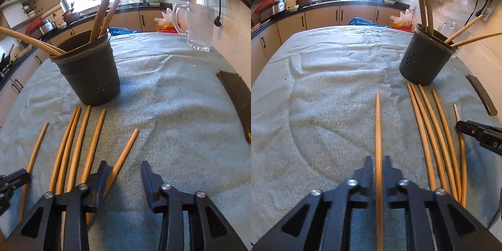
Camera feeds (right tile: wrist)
Question: Give the depth of the spot at pixel 415,157 relative to the camera. Give it in centimeters.
Answer: 14.0 cm.

Question: The spot at pixel 347,114 — depth in centimeters?
Answer: 15.1 cm.

Question: Could you figure out which of the spot at pixel 325,145 and the spot at pixel 302,67 is farther away?
Answer: The spot at pixel 302,67.

Question: What is the Euclidean distance between the holder at 425,58 and the spot at pixel 381,68 in centimeters?
Answer: 8.4 cm.

Question: The holder at 425,58: less than 6 cm from camera? (yes/no)
Answer: No.

Question: What distance is the spot at pixel 447,189 from the camera at in centimeters?
Answer: 12.0 cm.

